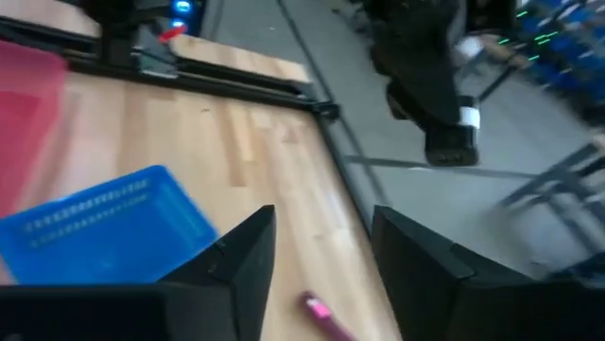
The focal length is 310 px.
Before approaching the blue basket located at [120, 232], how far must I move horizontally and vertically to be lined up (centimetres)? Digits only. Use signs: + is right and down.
-21.1, 13.0
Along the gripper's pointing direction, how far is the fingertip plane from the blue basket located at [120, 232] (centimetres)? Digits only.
19.5
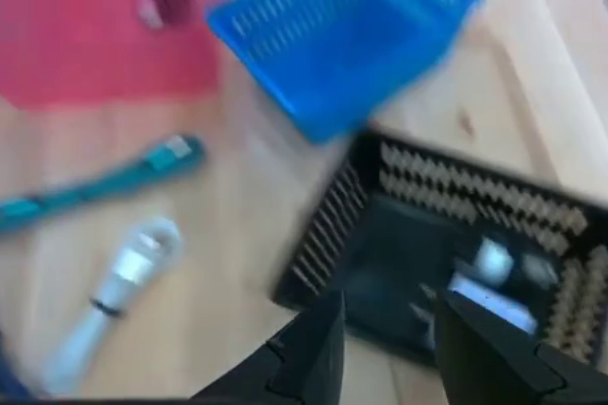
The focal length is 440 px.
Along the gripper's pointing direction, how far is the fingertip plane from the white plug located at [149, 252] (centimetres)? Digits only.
14.9
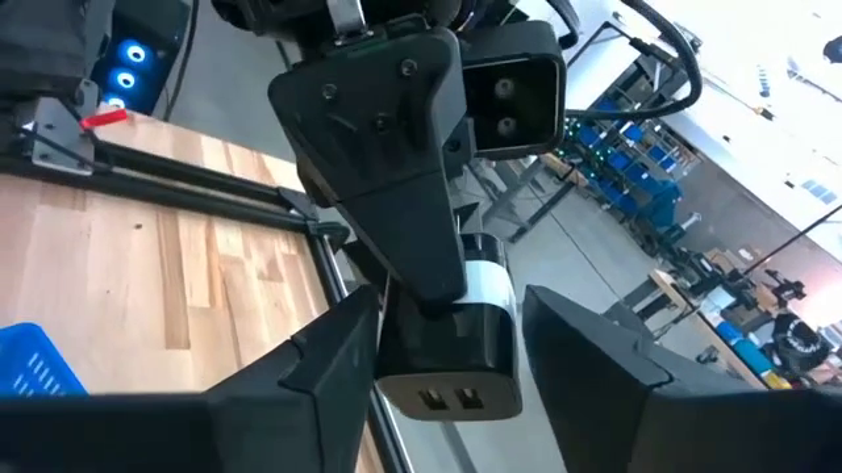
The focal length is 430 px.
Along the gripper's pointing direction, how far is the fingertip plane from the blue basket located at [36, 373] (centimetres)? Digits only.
15.1
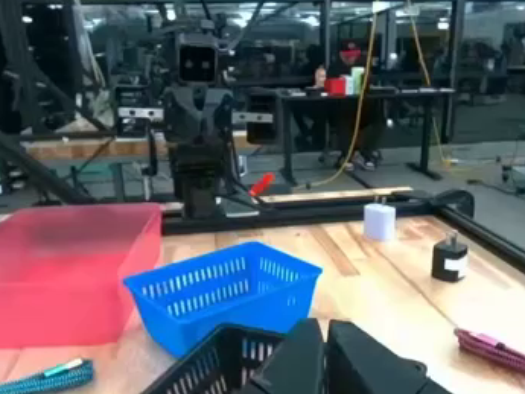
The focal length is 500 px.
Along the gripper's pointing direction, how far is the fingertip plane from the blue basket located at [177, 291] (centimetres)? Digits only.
34.7
